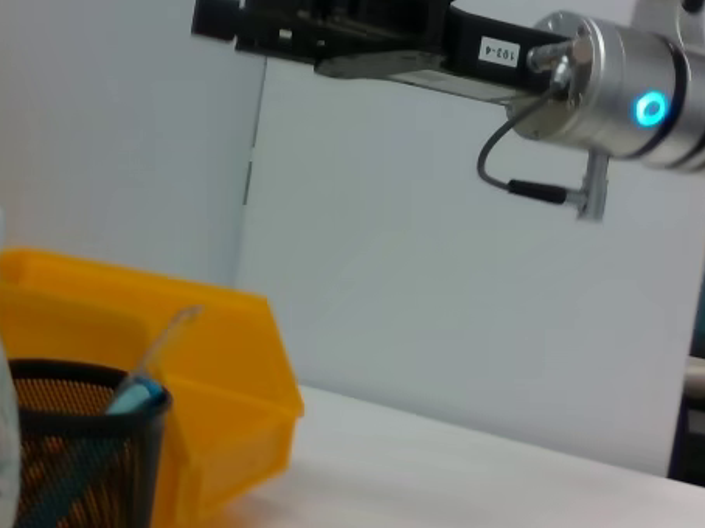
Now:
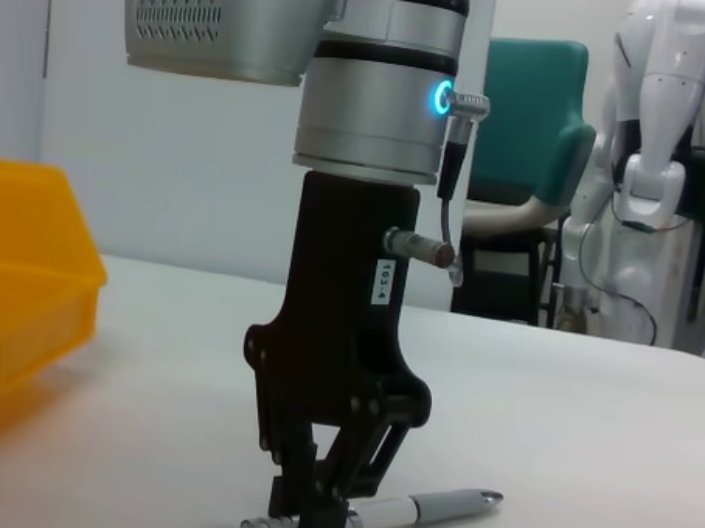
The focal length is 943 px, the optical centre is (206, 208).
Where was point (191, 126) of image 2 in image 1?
[389, 260]
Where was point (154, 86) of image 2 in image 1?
[353, 218]
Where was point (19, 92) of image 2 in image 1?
[222, 217]
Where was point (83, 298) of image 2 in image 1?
[280, 429]
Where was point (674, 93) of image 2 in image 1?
out of view
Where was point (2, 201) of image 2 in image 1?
[208, 324]
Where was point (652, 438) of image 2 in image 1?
out of view
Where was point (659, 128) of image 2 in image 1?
out of view
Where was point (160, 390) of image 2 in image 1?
out of view
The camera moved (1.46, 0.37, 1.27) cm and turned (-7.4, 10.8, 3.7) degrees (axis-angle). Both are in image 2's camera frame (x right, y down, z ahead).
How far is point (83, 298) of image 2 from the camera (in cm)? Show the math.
In image 1: (280, 429)
Lens distortion: small
Without the rotation = (280, 429) rotated by (7.4, -10.8, -3.7) degrees = (112, 304)
Parallax in x = 112 - 83 = 29 px
Pixels from centre = 112 - 206 = -94 px
Depth = (focal length * move right - pixels from centre * move ahead) / parallax = (943 * 1.46 - (-94) * 1.27) / 29 = (1376.78 - (-119.38)) / 29 = 1496.16 / 29 = 51.6 cm
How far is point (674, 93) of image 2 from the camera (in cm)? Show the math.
In image 1: out of view, so can't triangulate
Depth by eye ≈ 174.3 cm
